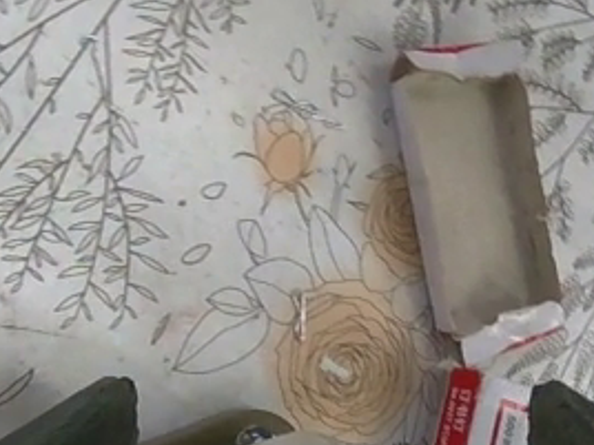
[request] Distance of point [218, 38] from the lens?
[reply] I'd estimate 20.8 centimetres.
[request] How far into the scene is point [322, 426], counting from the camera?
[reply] About 20.8 centimetres from the camera.
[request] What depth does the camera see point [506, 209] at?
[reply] 24.0 centimetres.
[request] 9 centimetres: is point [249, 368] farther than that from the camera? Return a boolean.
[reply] true
